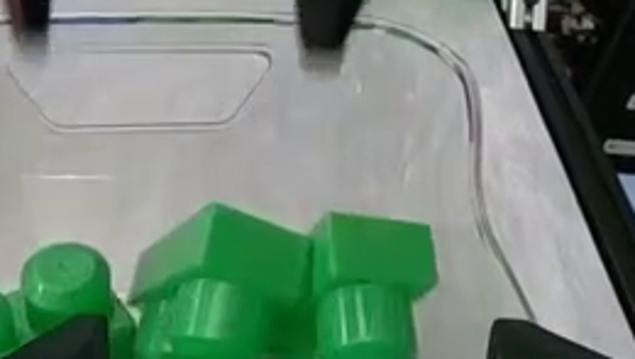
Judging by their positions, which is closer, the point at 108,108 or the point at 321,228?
the point at 321,228

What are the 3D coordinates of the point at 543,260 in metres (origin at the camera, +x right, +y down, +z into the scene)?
(0.088, 0.032, 0.329)

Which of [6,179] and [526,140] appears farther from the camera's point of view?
[526,140]

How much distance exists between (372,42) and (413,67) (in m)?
0.028

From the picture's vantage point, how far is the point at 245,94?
0.379 m

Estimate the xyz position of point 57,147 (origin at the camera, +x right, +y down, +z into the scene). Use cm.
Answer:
(-11.2, -1.4, 33.0)

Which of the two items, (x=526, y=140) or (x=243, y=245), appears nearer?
(x=243, y=245)

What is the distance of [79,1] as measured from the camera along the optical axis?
0.414 m

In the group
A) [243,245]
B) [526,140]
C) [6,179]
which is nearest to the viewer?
[243,245]

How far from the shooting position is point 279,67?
39.8 cm

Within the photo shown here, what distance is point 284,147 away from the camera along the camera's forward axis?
35.4 cm

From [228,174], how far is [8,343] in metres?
0.142

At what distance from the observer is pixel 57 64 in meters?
0.372

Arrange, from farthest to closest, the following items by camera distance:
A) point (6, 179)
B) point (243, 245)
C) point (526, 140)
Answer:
point (526, 140)
point (6, 179)
point (243, 245)

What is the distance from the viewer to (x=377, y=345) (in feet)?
0.707

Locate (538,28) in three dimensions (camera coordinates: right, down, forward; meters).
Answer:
(0.116, -0.080, 0.448)

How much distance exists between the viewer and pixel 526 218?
0.346 m

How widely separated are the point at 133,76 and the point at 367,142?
11.5cm

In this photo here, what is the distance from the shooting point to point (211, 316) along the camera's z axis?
0.210 meters

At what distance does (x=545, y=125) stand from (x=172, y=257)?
23.8 cm

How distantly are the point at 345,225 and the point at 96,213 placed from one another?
12.5 cm

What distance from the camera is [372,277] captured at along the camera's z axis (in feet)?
0.729
